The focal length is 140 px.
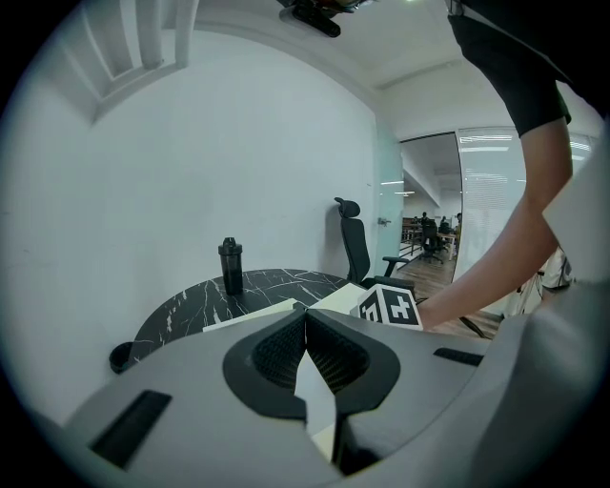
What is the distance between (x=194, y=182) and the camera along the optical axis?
62.4 cm

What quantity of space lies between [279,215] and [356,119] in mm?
1481

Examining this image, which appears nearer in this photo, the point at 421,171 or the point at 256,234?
the point at 256,234

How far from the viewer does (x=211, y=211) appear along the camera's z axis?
27.57 inches

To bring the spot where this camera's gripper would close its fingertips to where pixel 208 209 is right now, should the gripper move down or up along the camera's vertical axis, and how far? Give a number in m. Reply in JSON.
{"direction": "up", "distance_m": 0.231}

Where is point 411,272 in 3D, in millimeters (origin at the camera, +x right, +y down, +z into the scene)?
(2328, 685, 2772)

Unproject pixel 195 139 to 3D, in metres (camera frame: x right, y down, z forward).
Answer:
(-0.612, -0.563, 0.574)

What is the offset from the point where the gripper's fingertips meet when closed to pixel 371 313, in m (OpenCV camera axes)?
(0.082, 0.047, 0.069)

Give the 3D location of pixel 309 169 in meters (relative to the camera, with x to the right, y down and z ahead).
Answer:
(0.018, -0.558, 1.039)

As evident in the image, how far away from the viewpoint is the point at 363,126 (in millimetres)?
1383

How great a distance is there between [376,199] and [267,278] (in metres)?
1.604

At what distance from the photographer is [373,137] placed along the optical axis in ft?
4.955

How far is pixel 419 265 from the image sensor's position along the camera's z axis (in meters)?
3.183

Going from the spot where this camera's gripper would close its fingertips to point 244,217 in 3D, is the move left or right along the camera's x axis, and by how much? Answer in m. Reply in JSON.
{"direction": "left", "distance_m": 0.383}

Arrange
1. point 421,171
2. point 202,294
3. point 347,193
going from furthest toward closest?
1. point 421,171
2. point 347,193
3. point 202,294

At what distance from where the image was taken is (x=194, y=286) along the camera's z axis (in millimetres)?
512

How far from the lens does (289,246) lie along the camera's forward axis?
3.376 ft

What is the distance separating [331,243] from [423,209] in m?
4.671

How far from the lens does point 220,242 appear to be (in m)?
0.753

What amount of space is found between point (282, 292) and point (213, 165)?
0.765 meters

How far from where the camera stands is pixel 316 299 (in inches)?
19.51

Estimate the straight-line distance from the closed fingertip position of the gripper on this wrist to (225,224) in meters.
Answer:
0.818

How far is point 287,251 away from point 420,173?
174.02 inches

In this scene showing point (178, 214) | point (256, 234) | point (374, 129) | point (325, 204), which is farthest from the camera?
point (374, 129)

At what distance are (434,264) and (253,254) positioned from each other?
457.9 cm

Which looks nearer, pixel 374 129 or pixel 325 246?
pixel 325 246

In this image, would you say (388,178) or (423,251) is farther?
(423,251)
